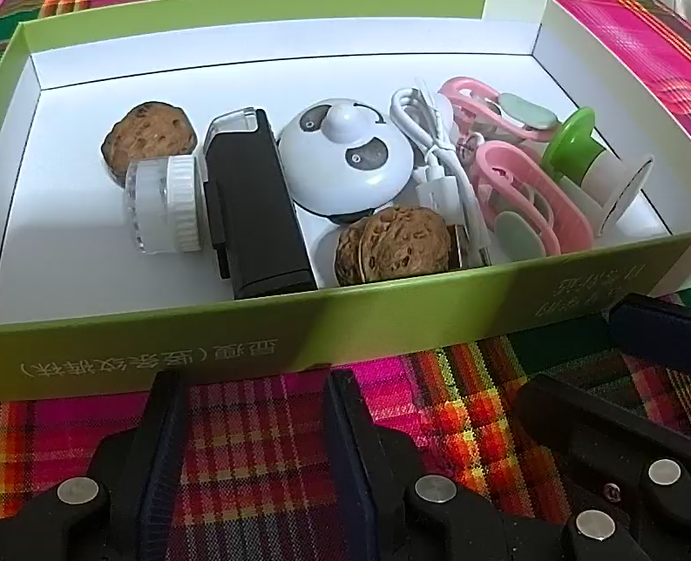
Question: Give me the range from the camera to the spot at 143,271. Use cm.
Answer: 14.6 centimetres

Question: Identify the one closer to the camera: the spot at 546,130 or the spot at 672,310.
Answer: The spot at 672,310

Question: Let me know the depth of the spot at 150,228. Use cm.
Answer: 13.2 centimetres

Question: How far apart are the spot at 143,271 and the spot at 508,401 in real space, point to point? Use cm.
Answer: 10.8 centimetres

Question: How distant is the spot at 445,24 from the spot at 615,206? Use cm.
Answer: 11.9 centimetres

Question: Straight-line distance, the spot at 672,310 to the spot at 546,130? Use cm.
Answer: 7.6 centimetres

Question: Out of the spot at 445,24 and the spot at 615,206, which is closer in?
Answer: The spot at 615,206

Question: For this image, determine the depth of the spot at 508,401. Use cm.
Answer: 13.6 centimetres

